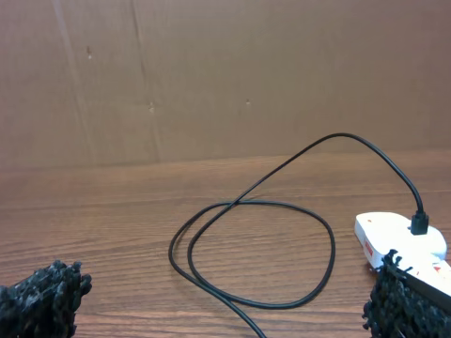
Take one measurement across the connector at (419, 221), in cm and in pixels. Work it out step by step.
Physical size: about 2.2 cm
Endpoints: (418, 234), (421, 211)
Size in pixels = sqrt((421 - 418)^2 + (234 - 211)^2) = 23 px
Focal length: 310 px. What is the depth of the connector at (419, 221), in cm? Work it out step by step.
Depth = focal length * physical size / size in pixels = 310 * 2.2 / 23 = 29.7 cm
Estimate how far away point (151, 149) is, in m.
0.65
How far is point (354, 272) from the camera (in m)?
0.34
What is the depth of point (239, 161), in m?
0.63
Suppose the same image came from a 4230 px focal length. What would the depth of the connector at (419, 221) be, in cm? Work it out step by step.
Depth = focal length * physical size / size in pixels = 4230 * 2.2 / 23 = 404.6 cm
